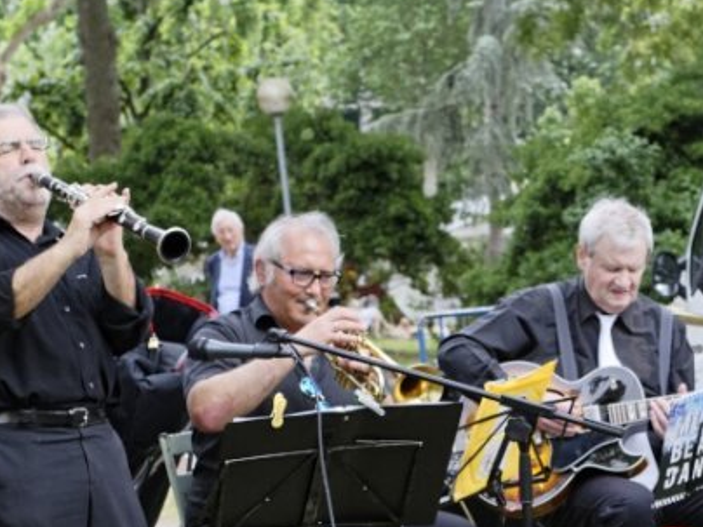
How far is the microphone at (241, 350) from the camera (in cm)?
413.7
